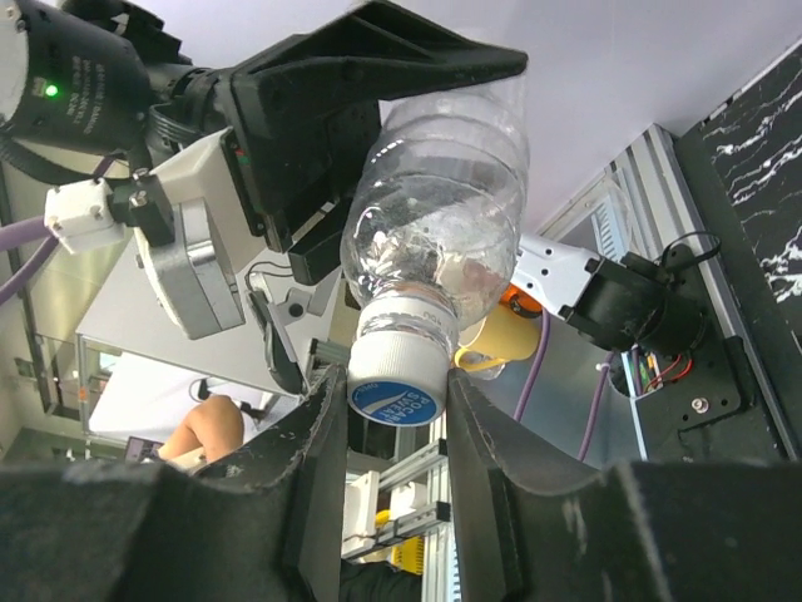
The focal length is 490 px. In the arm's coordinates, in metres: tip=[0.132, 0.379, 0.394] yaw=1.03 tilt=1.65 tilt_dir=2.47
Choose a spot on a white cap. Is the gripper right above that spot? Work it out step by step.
White cap: pixel (396, 369)
Spot straight below the gripper: (400, 370)
Offset right in the image ~ 0.012 m
Offset up in the image ~ -0.012 m
Image right, in the arm's axes = (cos(yaw), sin(yaw)) = (cos(1.03), sin(1.03)) = (0.515, 0.857)
Image up, in the arm's axes = (-sin(yaw), cos(yaw)) = (-0.857, 0.515)
Move = offset right * image right + offset up * image up = 0.012 * (0.515, 0.857) + (-0.012) * (-0.857, 0.515) = (0.016, 0.004) m
Target = tip + move = (0.132, 0.379) + (0.016, 0.004) = (0.148, 0.383) m
Distance to move = sqrt(0.016**2 + 0.004**2) = 0.016 m
Lined up (within 0.02 m)? 0.016 < 0.02, so yes
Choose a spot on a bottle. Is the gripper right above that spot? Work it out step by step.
Bottle: pixel (432, 232)
Spot straight below the gripper: (400, 370)
Offset right in the image ~ 0.024 m
Offset up in the image ~ 0.044 m
Image right, in the arm's axes = (cos(yaw), sin(yaw)) = (cos(1.03), sin(1.03)) = (0.515, 0.857)
Image up, in the arm's axes = (-sin(yaw), cos(yaw)) = (-0.857, 0.515)
Move = offset right * image right + offset up * image up = 0.024 * (0.515, 0.857) + 0.044 * (-0.857, 0.515) = (-0.025, 0.043) m
Target = tip + move = (0.132, 0.379) + (-0.025, 0.043) = (0.107, 0.422) m
Distance to move = sqrt((-0.025)**2 + 0.043**2) = 0.050 m
Lined up (within 0.02 m)? 0.050 >= 0.02, so no
